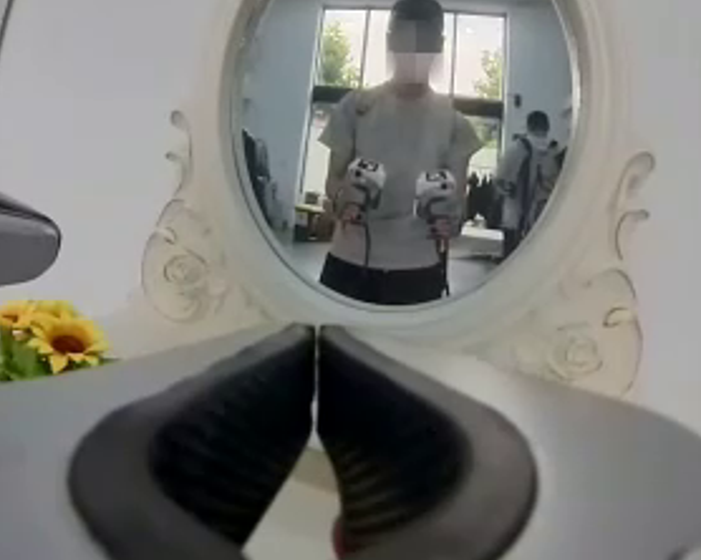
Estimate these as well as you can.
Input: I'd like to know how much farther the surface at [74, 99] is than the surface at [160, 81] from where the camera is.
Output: roughly 89 mm
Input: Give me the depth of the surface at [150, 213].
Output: roughly 524 mm
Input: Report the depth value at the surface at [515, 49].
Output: roughly 383 mm
